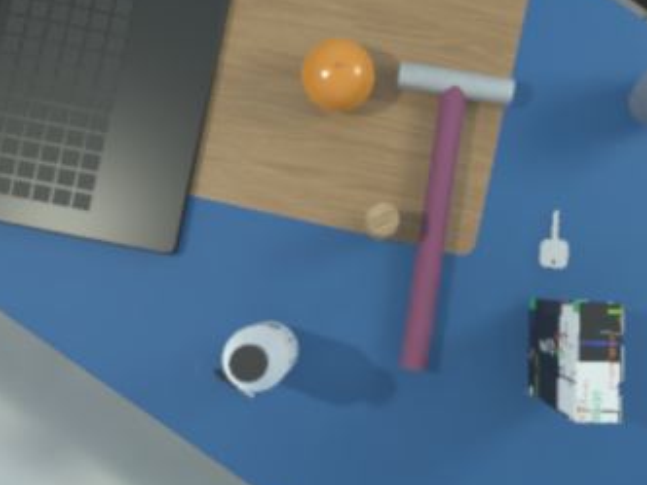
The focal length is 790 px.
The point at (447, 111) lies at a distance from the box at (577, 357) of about 28 centimetres.
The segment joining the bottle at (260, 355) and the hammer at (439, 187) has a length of 24 centimetres.
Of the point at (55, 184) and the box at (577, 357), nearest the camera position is the box at (577, 357).
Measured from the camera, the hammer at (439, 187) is 74 centimetres away.
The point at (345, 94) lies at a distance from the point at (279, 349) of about 24 centimetres.
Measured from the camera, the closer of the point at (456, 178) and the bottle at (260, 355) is the bottle at (260, 355).
